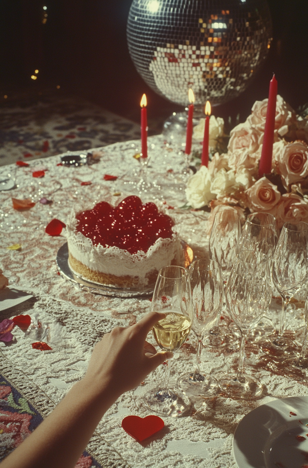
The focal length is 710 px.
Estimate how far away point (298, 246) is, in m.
1.049
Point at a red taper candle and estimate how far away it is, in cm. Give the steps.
Position in the image: (269, 131)
Opposite edges: (262, 176), (274, 75)
Size in pixels = √((274 − 262)² + (176 − 75)²) = 102 px
Actual size ≈ 17.8 cm
Distance from the camera = focal length × actual size / size in pixels = 710 × 17.8 / 102 = 123.9 cm
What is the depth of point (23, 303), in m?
1.151
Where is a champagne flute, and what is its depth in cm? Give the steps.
Position in the image: (246, 315)
Opposite edges: (239, 398), (252, 250)
Size in pixels = √((252 − 239)² + (398 − 250)²) = 149 px
Actual size ≈ 20.1 cm
Distance from the camera = focal length × actual size / size in pixels = 710 × 20.1 / 149 = 95.8 cm
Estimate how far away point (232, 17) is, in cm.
167.5
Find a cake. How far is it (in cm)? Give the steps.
Position in the image: (122, 243)
Opposite edges: (68, 243), (180, 244)
Size in pixels = √((180 − 68)² + (244 − 243)²) = 112 px
Actual size ≈ 18.7 cm
Distance from the camera = focal length × actual size / size in pixels = 710 × 18.7 / 112 = 118.5 cm
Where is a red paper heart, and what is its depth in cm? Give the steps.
Position in the image: (142, 426)
Opposite edges: (122, 427), (164, 425)
Size in pixels = √((164 − 122)² + (427 − 425)²) = 42 px
Actual size ≈ 5.4 cm
Distance from the camera = focal length × actual size / size in pixels = 710 × 5.4 / 42 = 91.3 cm
